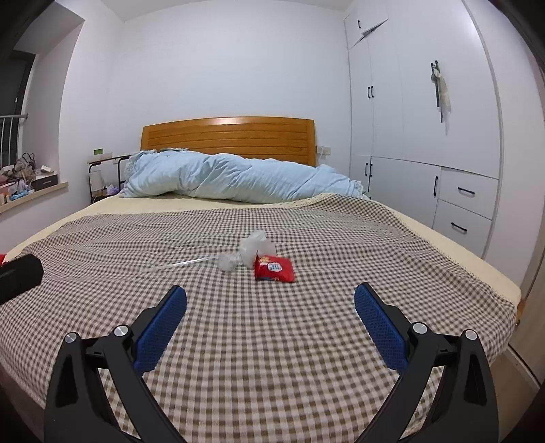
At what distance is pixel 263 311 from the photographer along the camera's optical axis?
30.1cm

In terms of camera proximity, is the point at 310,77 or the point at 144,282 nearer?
the point at 144,282

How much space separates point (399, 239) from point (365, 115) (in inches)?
66.38

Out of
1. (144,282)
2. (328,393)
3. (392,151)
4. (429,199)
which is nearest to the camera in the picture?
(328,393)

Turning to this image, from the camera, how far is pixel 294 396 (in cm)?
16.2

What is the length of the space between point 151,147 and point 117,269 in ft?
6.107

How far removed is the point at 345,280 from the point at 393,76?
1.699m

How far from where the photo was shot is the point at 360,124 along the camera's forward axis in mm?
1803

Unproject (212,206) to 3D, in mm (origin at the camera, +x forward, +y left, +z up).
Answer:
(910, 264, 85)

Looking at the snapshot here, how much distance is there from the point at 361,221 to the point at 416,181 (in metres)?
0.864

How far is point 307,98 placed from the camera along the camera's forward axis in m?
1.867

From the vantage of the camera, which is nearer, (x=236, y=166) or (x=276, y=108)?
(x=236, y=166)

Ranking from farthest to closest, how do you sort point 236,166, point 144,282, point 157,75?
point 157,75 > point 236,166 > point 144,282

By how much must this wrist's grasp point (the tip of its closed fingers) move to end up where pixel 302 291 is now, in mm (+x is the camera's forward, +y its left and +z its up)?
(223, -55, -79)

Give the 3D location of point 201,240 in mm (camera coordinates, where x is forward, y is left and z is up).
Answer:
(524, 182, -38)

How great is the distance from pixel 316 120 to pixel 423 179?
4.201 ft

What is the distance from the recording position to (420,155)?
107.7 centimetres

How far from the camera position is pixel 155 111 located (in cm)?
170.2

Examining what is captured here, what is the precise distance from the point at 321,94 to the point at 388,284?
2.149m

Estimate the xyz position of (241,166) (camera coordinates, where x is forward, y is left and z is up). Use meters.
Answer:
(0.953, 0.140, 0.278)

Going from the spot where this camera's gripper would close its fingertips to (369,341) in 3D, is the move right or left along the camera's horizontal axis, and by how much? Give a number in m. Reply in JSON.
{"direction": "right", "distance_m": 0.130}

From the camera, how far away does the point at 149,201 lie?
1059 mm

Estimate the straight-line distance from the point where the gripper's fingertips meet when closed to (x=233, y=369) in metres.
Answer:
0.146

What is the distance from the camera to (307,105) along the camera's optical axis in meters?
1.891

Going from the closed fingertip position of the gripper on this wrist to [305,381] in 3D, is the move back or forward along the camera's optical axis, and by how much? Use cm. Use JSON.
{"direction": "forward", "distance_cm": 5.1}

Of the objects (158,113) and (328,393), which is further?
(158,113)

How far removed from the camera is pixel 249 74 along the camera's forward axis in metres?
1.725
